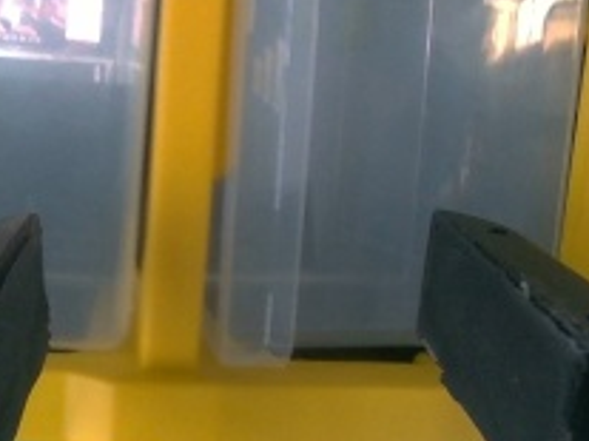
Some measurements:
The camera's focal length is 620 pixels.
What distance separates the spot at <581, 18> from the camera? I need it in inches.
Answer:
That's 5.8 in.
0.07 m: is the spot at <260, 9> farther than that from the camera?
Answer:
yes
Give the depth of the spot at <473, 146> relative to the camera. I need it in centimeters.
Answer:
Maybe 14.3 cm.
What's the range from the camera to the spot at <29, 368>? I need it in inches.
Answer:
It's about 3.3 in away.
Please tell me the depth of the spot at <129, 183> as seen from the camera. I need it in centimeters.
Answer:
Depth: 12.2 cm.
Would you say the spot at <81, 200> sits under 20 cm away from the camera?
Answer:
yes
